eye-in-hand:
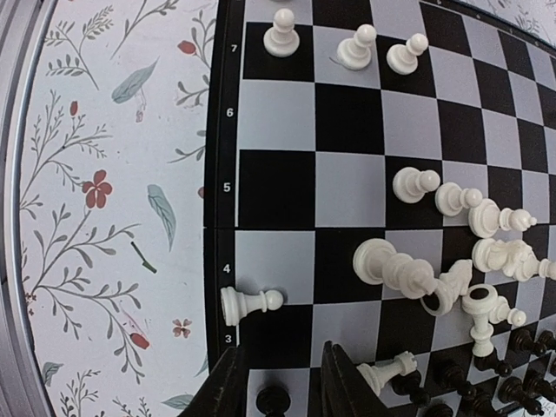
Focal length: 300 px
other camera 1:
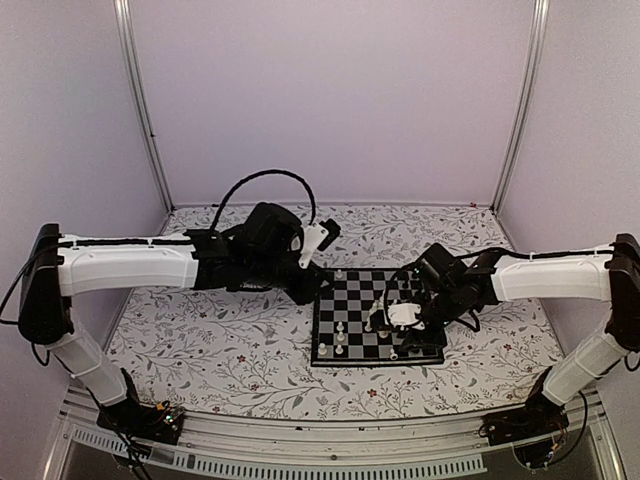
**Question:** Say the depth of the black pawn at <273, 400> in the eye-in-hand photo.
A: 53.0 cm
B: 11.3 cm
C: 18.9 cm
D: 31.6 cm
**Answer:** B

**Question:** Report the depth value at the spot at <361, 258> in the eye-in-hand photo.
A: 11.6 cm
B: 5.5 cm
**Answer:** A

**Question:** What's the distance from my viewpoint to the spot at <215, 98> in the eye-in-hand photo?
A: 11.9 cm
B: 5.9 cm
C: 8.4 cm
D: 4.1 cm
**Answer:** A

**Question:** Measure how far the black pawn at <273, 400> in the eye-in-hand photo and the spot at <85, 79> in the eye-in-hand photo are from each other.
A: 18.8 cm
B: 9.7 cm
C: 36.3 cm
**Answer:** A

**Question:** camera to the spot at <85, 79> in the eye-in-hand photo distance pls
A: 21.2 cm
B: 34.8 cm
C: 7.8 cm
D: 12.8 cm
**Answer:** D

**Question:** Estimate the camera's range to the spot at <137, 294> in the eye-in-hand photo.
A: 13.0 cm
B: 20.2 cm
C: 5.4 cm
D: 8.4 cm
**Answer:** A

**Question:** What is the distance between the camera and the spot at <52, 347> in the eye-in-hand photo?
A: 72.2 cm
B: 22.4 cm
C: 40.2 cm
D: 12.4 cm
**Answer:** D

